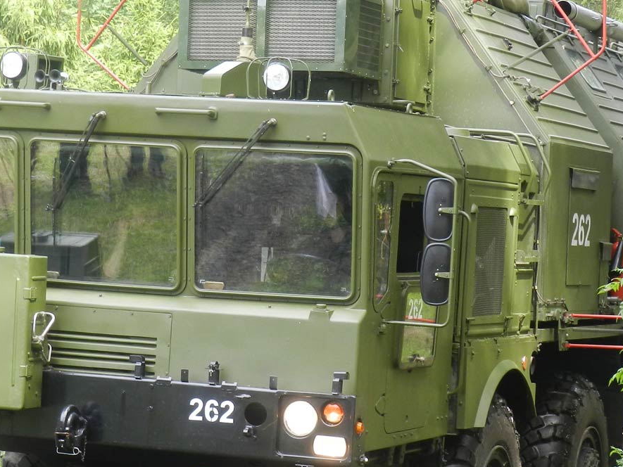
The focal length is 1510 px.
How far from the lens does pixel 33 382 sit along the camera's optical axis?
6969mm

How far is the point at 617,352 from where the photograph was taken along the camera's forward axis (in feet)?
33.3

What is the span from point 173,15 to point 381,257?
16.5m

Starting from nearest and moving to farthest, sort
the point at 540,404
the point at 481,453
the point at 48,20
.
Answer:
the point at 481,453 < the point at 540,404 < the point at 48,20

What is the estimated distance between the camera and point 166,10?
2292 centimetres

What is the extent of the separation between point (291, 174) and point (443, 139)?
109 centimetres

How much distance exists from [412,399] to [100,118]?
2039mm

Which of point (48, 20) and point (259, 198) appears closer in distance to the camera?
point (259, 198)

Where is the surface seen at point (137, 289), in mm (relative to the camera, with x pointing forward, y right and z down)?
(7218, -833, 268)

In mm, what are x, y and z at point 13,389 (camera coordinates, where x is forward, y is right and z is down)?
(6873, -1365, 717)

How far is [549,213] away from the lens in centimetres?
916

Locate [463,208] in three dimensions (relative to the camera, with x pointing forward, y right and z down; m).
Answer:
(7.82, 0.78, -0.13)

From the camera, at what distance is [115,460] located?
23.7 feet

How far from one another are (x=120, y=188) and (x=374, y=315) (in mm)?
1399

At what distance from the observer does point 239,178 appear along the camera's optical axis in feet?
23.4

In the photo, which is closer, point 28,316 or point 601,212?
point 28,316

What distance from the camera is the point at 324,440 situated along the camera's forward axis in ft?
21.9

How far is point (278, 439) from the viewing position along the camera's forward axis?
673 centimetres

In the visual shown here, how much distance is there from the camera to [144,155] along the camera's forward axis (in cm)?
726

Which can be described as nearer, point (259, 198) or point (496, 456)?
point (259, 198)

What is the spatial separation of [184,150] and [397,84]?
6.74ft

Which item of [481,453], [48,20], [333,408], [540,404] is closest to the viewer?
[333,408]

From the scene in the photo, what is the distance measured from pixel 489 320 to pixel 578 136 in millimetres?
2092
